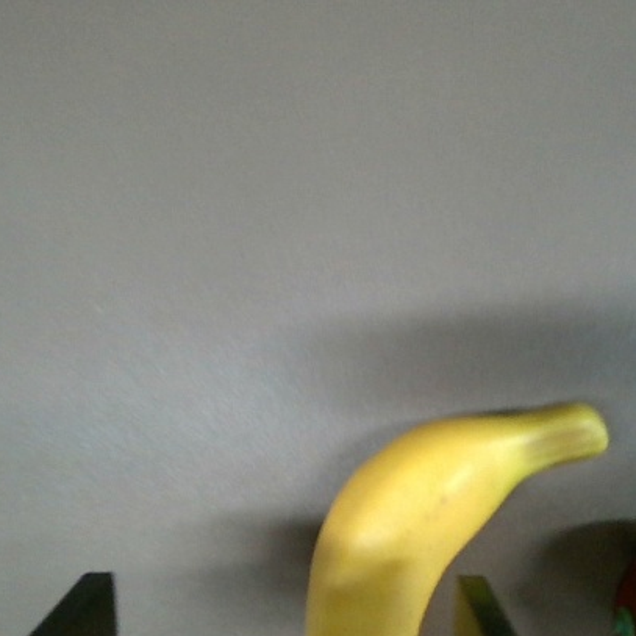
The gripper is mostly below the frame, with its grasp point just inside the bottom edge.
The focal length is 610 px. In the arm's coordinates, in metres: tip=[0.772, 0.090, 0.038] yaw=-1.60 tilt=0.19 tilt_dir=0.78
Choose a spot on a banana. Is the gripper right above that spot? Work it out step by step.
Banana: pixel (413, 507)
Where the gripper would land: (309, 570)
Gap right in the image ≈ 0.035 m
Gap up in the image ≈ 0.026 m
Image right, in the arm's axes = (cos(yaw), sin(yaw)) = (cos(-1.60), sin(-1.60)) = (-0.029, -1.000)
Image up, in the arm's axes = (-sin(yaw), cos(yaw)) = (1.000, -0.029)
Move = gap right × image right + gap up × image up = 0.035 × (-0.029, -1.000) + 0.026 × (1.000, -0.029) = (0.025, -0.036) m
New position = tip + move = (0.772, 0.090) + (0.025, -0.036) = (0.797, 0.054) m
Length of the move = √(0.025² + (-0.036)²) = 0.044 m
Lined up (within 0.02 m)? 0.044 ≥ 0.02, so no
